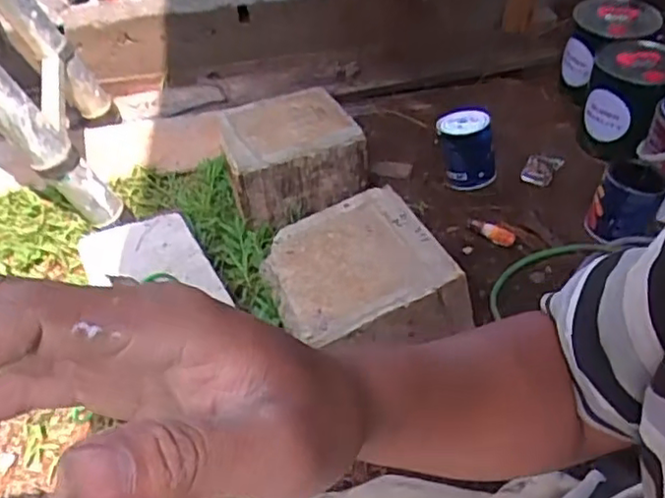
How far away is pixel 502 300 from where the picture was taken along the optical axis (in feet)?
3.688

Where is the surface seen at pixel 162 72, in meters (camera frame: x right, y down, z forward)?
(-0.494, -0.516, 1.860)

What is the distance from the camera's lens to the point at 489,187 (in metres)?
1.297

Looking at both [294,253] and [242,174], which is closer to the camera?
[294,253]

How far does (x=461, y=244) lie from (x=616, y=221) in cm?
26.5

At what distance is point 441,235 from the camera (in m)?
1.199

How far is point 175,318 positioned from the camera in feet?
0.625

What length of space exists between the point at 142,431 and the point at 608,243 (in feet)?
3.590

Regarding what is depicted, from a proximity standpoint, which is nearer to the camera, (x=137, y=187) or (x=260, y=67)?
(x=137, y=187)

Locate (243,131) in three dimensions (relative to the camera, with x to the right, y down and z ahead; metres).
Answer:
(-0.177, -0.235, 1.277)

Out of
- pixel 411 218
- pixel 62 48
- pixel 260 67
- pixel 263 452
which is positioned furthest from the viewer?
pixel 260 67

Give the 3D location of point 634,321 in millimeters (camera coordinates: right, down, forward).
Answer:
(152, 37, 328)

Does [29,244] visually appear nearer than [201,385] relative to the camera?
No

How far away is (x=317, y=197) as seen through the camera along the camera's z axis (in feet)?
4.137

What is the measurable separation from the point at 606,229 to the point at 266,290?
23.76 inches

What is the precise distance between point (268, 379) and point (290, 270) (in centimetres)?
82.7

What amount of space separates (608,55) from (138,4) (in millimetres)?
1328

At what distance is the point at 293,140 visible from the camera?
122.0 cm

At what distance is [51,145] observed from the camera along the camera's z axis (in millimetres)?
1172

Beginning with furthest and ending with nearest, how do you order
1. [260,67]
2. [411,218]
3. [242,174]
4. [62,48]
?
[260,67]
[62,48]
[242,174]
[411,218]

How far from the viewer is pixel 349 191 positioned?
127.8 centimetres

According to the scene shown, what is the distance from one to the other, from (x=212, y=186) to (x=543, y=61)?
0.913m

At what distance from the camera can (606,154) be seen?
1.327 metres
